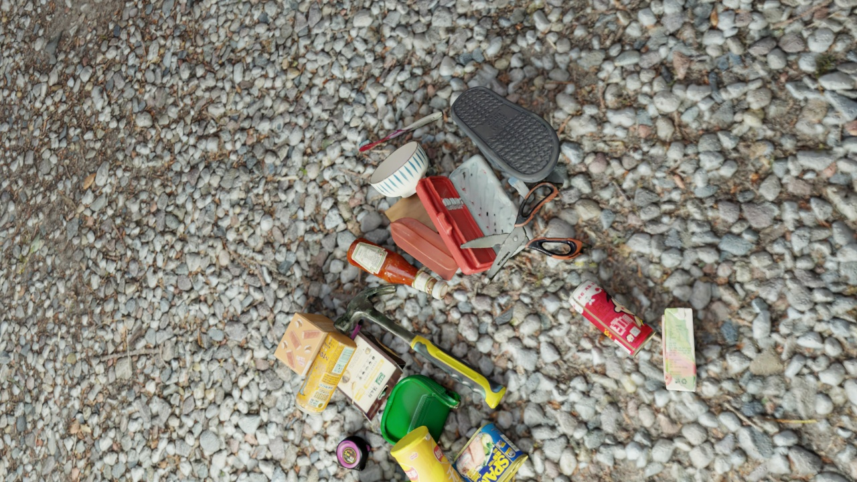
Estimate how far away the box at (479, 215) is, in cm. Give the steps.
Opposite edges: (438, 175), (492, 277)
Physical size across the line of sight ~ 20.5 cm
Size in pixels = sqrt((492 - 438)**2 + (277 - 175)**2) = 115 px
Focal length ~ 610 px
Distance from the camera = focal length * physical size / size in pixels = 610 * 20.5 / 115 = 108.7 cm
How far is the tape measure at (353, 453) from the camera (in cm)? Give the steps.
Opposite edges: (353, 435), (353, 469)
Physical size across the line of sight ~ 6.2 cm
Size in pixels = 469 - 435 = 34 px
Distance from the camera = focal length * physical size / size in pixels = 610 * 6.2 / 34 = 111.2 cm
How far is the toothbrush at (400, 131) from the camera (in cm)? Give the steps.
Opposite edges: (358, 150), (442, 113)
Physical size across the line of sight ~ 18.1 cm
Size in pixels = sqrt((442 - 358)**2 + (150 - 113)**2) = 92 px
Distance from the camera = focal length * physical size / size in pixels = 610 * 18.1 / 92 = 120.0 cm
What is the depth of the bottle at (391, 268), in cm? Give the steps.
Opposite edges: (349, 247), (447, 292)
Physical size across the line of sight ~ 20.1 cm
Size in pixels = sqrt((447 - 349)**2 + (292 - 247)**2) = 108 px
Distance from the camera = focal length * physical size / size in pixels = 610 * 20.1 / 108 = 113.5 cm
